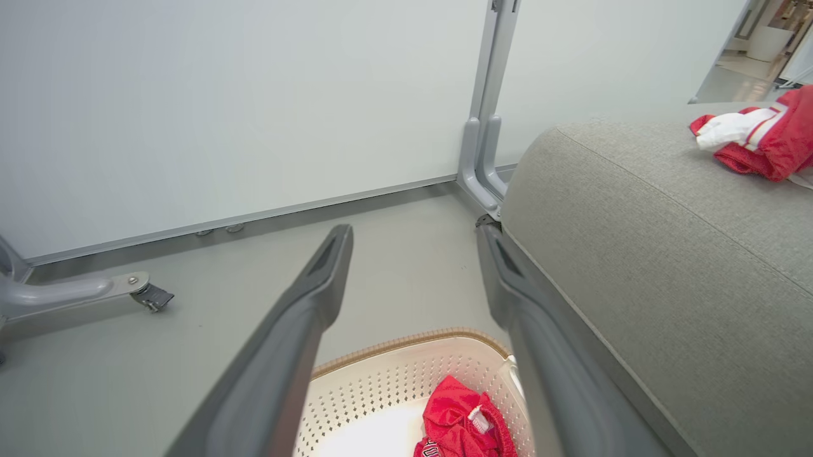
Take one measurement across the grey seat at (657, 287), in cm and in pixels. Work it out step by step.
True size ≈ 43.9 cm
Endpoints: (657, 122), (657, 433)
Size in pixels = 433 − 122 = 311 px
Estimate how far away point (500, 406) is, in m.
0.399
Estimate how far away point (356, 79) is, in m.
0.598
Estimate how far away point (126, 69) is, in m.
0.444
